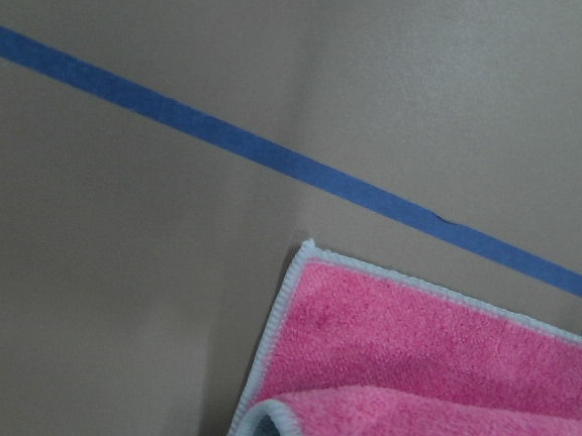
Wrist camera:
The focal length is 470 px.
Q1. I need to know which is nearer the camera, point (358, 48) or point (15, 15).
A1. point (15, 15)

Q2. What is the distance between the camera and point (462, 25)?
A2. 208 millimeters

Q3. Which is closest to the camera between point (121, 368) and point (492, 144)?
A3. point (121, 368)

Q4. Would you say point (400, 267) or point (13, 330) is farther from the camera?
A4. point (400, 267)

